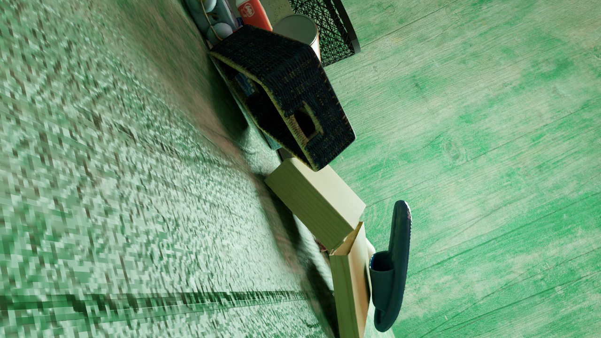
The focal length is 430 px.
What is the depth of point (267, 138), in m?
0.702
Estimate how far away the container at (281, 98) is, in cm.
55.4
